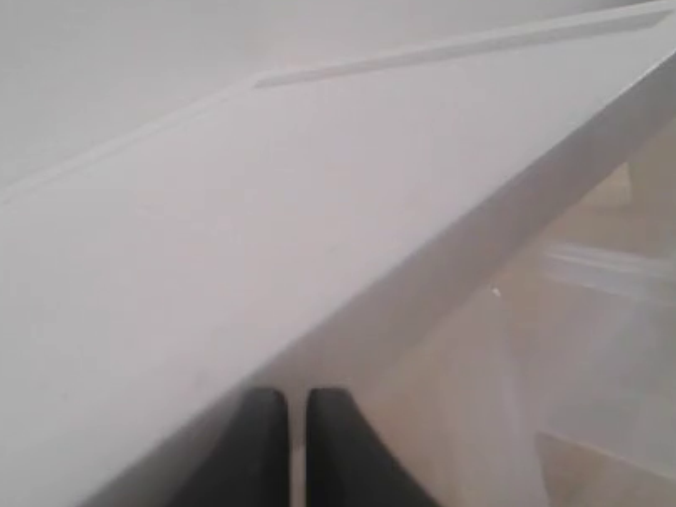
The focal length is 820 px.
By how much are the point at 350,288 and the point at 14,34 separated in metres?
0.237

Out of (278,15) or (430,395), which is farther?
(278,15)

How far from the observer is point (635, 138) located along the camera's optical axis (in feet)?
0.731

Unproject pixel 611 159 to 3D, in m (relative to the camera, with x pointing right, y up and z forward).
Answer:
(0.069, 0.024, 0.213)

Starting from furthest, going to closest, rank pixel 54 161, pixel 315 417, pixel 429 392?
pixel 54 161, pixel 429 392, pixel 315 417

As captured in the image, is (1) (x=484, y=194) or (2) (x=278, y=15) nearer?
(1) (x=484, y=194)

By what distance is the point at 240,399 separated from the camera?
0.128m

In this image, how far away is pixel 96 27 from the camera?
13.76 inches

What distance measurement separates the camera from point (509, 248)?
0.591 ft

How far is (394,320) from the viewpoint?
0.153 m

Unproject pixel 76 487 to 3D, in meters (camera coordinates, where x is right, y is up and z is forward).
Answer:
(-0.037, -0.033, 0.114)

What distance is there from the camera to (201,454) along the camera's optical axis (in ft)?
0.403

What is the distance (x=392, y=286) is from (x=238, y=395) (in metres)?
0.039

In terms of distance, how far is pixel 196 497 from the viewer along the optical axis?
0.271 feet

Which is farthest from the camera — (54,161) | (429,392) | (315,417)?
(54,161)

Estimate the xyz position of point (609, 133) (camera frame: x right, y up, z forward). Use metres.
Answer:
(0.068, 0.030, 0.213)

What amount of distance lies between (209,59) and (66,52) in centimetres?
7.8

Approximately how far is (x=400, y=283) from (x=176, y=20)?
268 mm

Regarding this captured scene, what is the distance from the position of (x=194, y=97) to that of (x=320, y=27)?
0.325 ft

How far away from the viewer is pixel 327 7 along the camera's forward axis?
1.500 feet

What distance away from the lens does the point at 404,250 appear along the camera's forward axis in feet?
0.519

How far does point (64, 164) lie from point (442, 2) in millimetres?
301

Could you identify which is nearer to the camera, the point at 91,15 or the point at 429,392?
the point at 429,392
